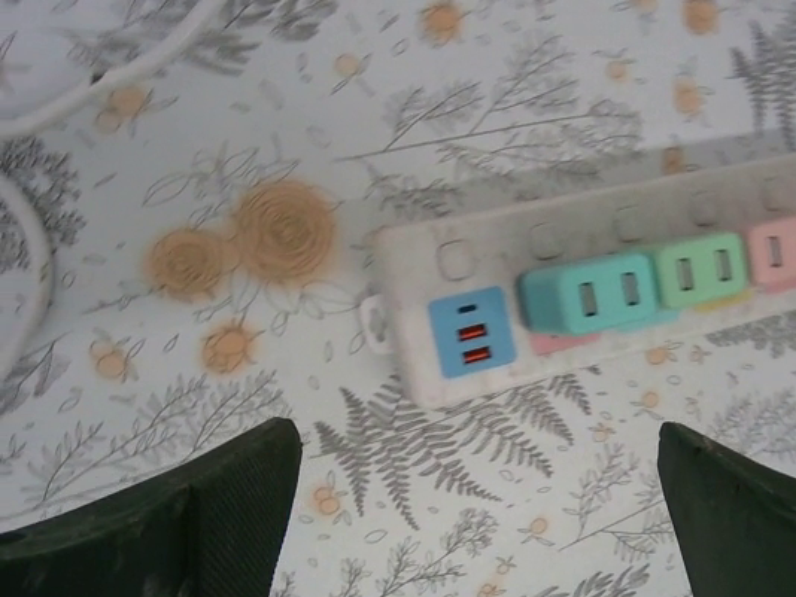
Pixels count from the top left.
- For someone being photographed and looking back at this camera, is the teal plug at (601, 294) on their right or left? Return JSON.
- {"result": "left"}
- To tow the power strip over to the teal plug, which way should the robot drag it, right or left? Return JSON.
- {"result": "right"}
